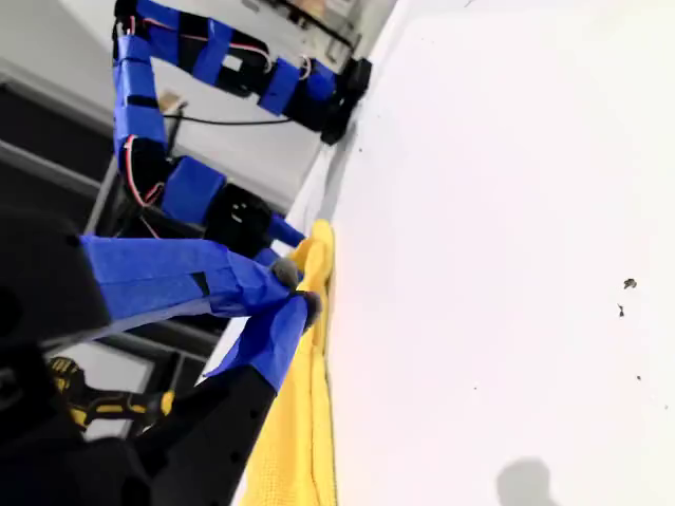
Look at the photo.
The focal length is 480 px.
What's the length of the vector from the spot at pixel (x=565, y=109) to the spot at pixel (x=513, y=389), in cm? Answer in JSON.
=> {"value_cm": 11.6}
how far away is the spot at pixel (x=468, y=286) from the camera in this shot
In cm, please. Answer in JSON.
=> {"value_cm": 20.7}
From where this photo was taken, how far away is the spot at pixel (x=576, y=370), in cm? Answer in JSON.
=> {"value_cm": 14.0}
